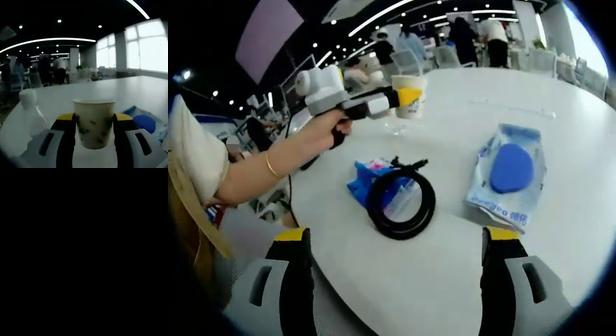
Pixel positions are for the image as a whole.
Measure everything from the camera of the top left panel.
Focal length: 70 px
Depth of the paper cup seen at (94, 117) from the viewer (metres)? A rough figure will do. That's 0.09 metres.
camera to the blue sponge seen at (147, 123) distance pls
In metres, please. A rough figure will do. Looks like 0.16 metres.
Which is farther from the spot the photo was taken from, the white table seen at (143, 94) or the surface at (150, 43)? The surface at (150, 43) is the farther one.
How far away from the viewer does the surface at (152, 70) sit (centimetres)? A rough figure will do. Close to 145 centimetres.
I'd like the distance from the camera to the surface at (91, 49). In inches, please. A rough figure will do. The depth is 193 inches.
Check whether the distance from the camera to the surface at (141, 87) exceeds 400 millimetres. Yes.
